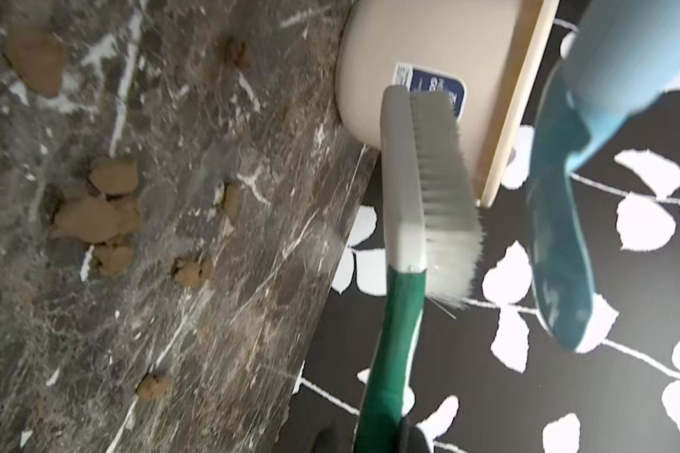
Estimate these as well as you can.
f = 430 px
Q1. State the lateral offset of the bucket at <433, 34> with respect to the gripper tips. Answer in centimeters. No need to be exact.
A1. Probably 6 centimeters right.

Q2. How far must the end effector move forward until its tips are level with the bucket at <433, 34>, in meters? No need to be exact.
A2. That'd be 0.33 meters.

